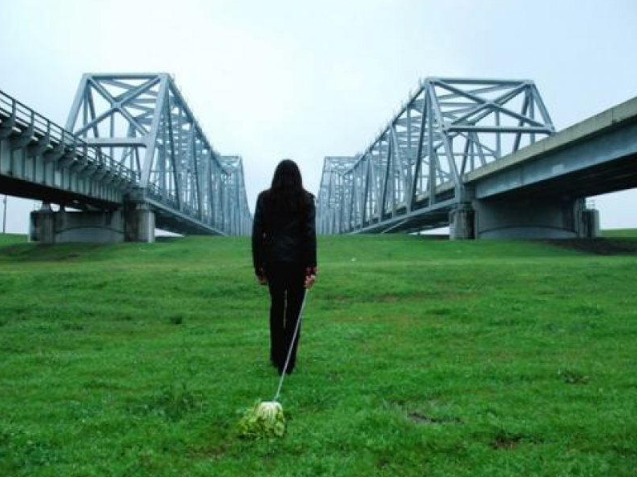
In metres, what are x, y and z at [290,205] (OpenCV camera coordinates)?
(-0.31, -0.37, 6.41)

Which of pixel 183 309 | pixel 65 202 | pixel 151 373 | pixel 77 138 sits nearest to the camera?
pixel 151 373

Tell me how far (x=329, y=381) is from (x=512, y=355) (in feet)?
8.71

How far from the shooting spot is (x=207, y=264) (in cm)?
2365

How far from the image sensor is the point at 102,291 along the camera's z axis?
1443 centimetres

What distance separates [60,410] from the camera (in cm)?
512

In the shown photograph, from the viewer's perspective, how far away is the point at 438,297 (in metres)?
13.9

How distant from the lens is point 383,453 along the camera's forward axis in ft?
13.6

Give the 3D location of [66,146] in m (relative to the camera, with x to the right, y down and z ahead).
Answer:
(-13.19, -4.79, 29.86)

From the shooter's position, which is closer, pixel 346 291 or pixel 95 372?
pixel 95 372

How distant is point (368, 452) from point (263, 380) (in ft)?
7.18

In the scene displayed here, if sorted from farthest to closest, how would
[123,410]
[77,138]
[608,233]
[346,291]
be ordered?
[608,233] → [77,138] → [346,291] → [123,410]

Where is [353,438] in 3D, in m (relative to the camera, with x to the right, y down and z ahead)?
(0.26, 1.51, 4.34)

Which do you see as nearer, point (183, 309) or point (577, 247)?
point (183, 309)

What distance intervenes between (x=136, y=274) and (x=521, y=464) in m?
15.1

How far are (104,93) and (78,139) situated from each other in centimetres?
2614

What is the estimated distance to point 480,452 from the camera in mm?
4112

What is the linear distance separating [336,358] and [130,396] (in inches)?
105

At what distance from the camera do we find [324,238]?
4005cm

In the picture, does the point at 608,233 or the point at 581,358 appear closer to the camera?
the point at 581,358

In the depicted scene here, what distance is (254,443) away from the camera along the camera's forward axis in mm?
4280

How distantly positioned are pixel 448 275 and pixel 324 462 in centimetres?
1404

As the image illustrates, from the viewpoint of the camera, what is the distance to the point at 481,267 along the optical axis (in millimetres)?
19338
